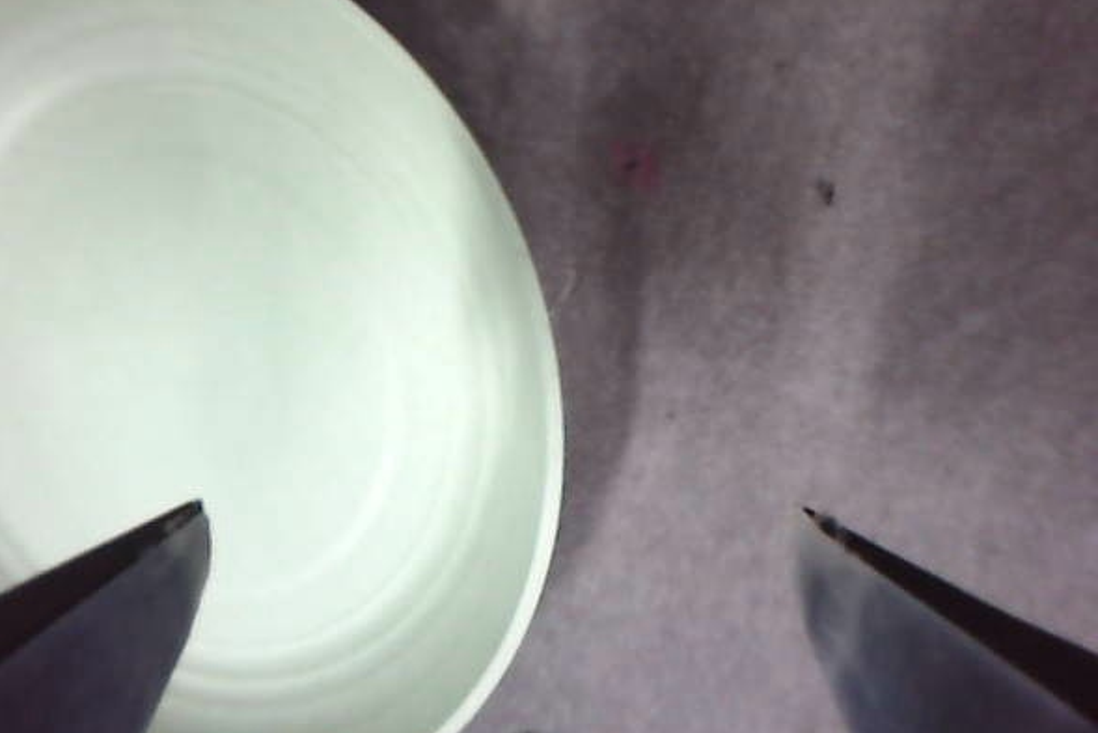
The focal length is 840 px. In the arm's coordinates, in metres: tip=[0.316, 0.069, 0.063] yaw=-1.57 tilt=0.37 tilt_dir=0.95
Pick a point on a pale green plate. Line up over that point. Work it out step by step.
Pale green plate: pixel (222, 271)
Where the gripper would land: (590, 441)
Error right in the image ≈ -0.092 m
Error up in the image ≈ 0.035 m
Image right, in the arm's axes = (cos(yaw), sin(yaw)) = (cos(-1.57), sin(-1.57)) = (0.001, -1.000)
Image up, in the arm's axes = (-sin(yaw), cos(yaw)) = (1.000, 0.001)
Move = error right × image right + error up × image up = -0.092 × (0.001, -1.000) + 0.035 × (1.000, 0.001) = (0.035, 0.092) m
New position = tip + move = (0.316, 0.069) + (0.035, 0.092) = (0.351, 0.161) m
Distance to move = √(0.035² + 0.092²) = 0.098 m
Already lined up (within 0.02 m)? 0.098 ≥ 0.02, so no
